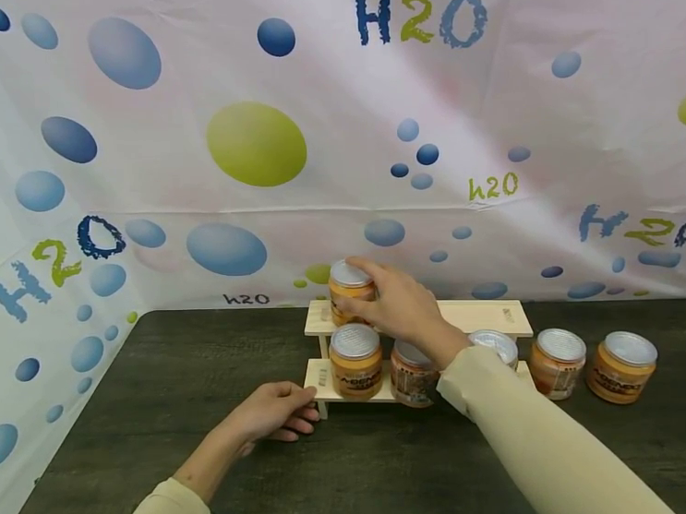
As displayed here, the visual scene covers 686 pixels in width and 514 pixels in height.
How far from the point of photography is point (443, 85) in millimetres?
483

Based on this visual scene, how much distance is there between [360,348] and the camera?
522 mm

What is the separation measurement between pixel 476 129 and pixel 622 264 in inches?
14.92

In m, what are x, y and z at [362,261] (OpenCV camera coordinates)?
(0.024, 0.005, 0.531)

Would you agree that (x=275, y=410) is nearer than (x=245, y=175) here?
Yes

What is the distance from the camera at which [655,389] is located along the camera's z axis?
2.026 ft

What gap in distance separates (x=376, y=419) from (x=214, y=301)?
0.36 metres

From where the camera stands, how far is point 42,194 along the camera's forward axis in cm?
57.4

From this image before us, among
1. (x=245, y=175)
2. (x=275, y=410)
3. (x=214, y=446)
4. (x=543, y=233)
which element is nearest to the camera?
(x=214, y=446)

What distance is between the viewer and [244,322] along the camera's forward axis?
30.13 inches

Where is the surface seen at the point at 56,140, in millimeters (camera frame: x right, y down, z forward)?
(-362, -163, 543)

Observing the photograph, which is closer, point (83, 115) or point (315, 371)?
point (83, 115)

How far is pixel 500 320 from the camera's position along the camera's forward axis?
0.59 metres

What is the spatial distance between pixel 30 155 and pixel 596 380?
2.660ft

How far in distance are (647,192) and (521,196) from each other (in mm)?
152

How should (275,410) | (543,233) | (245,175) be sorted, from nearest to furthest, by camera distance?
1. (275,410)
2. (245,175)
3. (543,233)

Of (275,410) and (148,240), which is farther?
(148,240)

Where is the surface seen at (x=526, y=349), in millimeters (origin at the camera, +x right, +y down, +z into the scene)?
(251, 140, 601)

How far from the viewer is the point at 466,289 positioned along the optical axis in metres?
0.74

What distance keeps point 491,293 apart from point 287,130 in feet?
1.52

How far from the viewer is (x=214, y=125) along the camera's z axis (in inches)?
20.11

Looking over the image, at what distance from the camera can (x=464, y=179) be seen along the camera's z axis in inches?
21.87

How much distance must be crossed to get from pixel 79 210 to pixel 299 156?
0.34 meters
